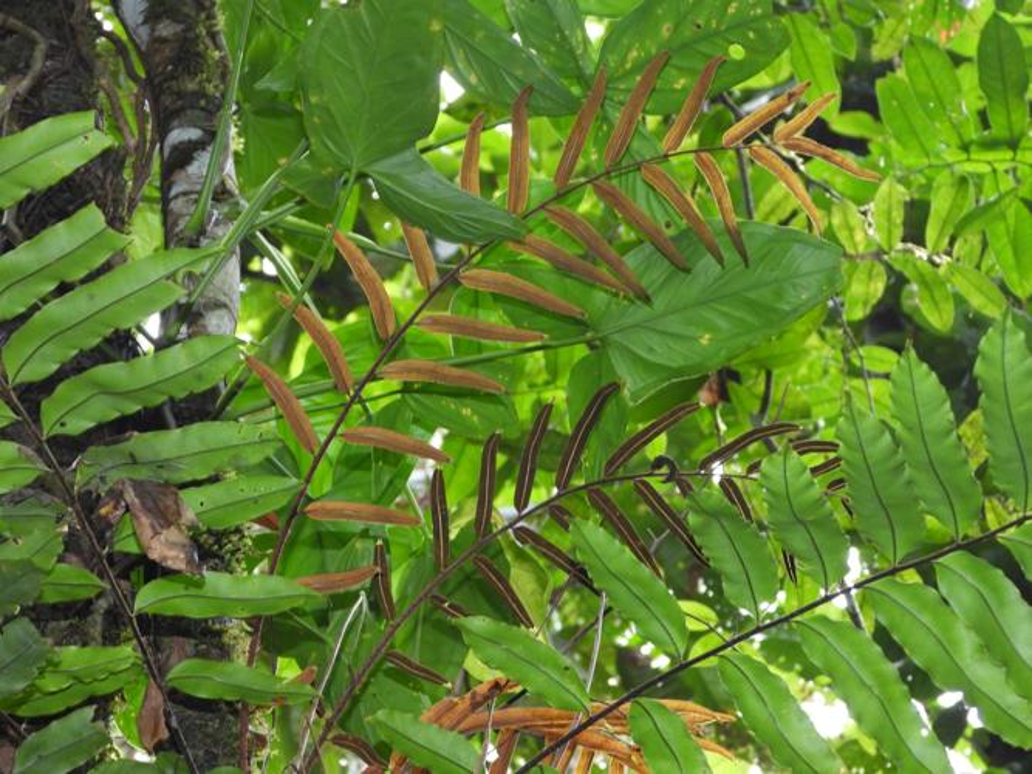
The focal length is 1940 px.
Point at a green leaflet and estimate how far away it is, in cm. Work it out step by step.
Pixel: (178, 454)
Edges: (78, 469), (279, 438)
Size in the image = sqrt((279 - 78)^2 + (469 - 438)^2) = 203 px
Real size ≈ 9.5 cm
Distance = focal length * real size / size in the image = 1940 * 9.5 / 203 = 90.8 cm
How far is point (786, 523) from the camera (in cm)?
91.3
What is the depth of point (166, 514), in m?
0.90
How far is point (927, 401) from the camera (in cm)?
88.4
